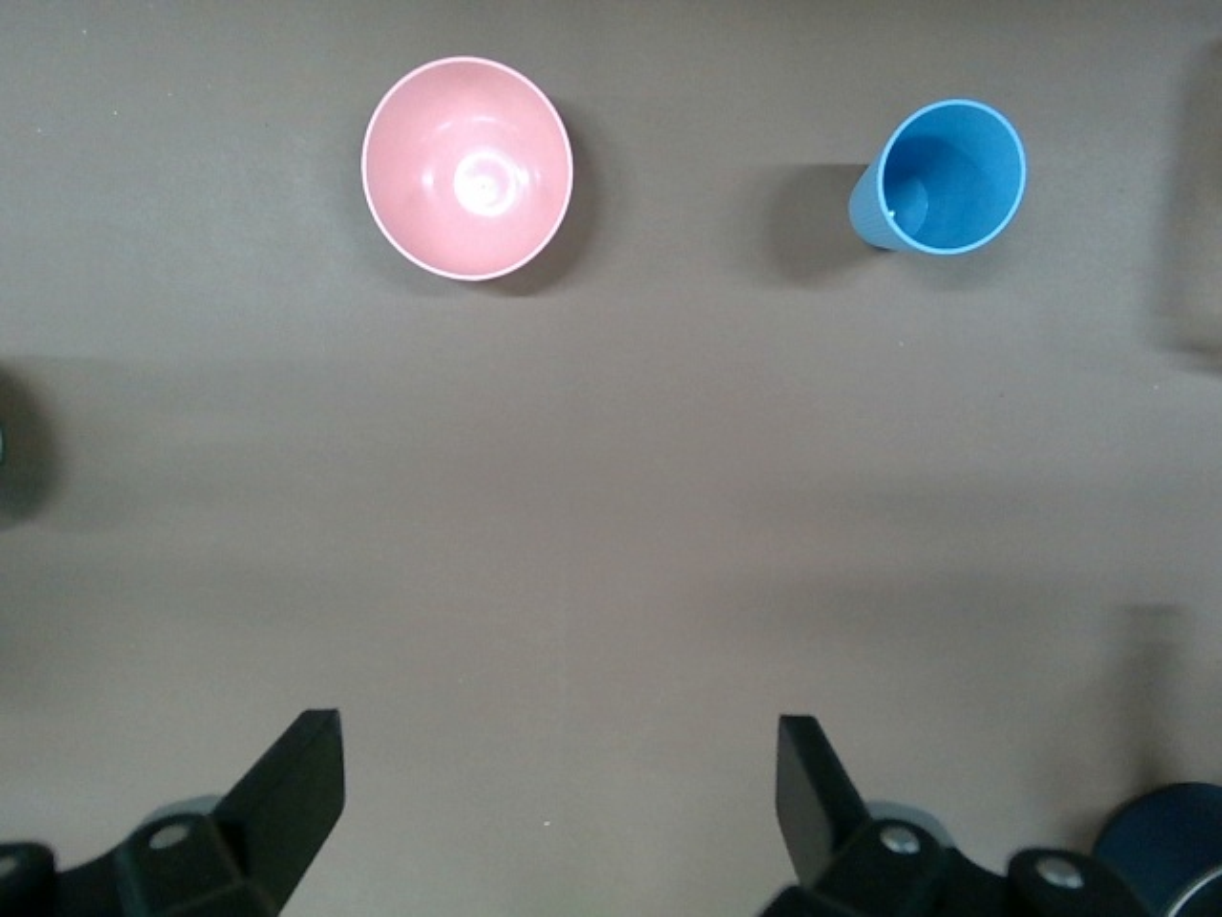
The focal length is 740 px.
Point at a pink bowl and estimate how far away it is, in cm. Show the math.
Pixel: (468, 153)
Opposite edges: (467, 58), (467, 279)
Apparent size = 279 - 58 = 221 px
True size: about 13.6 cm
Distance from the camera = focal length * true size / apparent size = 740 * 13.6 / 221 = 45.5 cm
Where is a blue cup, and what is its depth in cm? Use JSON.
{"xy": [940, 191], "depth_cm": 48.9}
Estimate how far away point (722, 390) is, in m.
0.540
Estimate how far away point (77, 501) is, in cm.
57.2
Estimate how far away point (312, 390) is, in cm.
55.0
